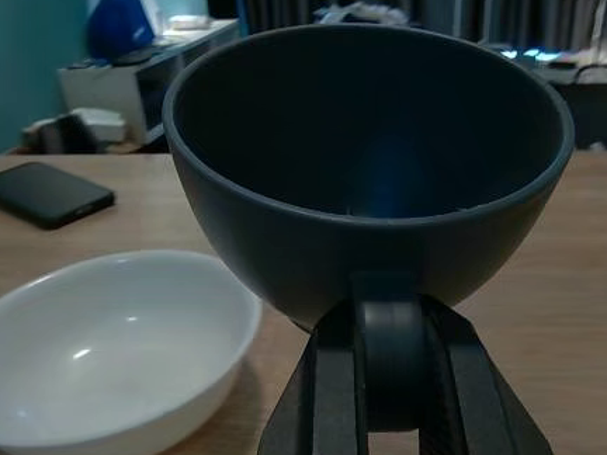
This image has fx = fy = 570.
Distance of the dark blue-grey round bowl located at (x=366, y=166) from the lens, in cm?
17.4 cm
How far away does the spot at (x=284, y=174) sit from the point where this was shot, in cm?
16.9 cm
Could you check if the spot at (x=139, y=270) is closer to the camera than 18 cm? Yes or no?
no
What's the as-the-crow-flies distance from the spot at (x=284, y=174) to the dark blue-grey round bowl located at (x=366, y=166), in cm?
2.5 cm
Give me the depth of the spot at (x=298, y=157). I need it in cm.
16.9 cm
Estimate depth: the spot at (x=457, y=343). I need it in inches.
3.4 in
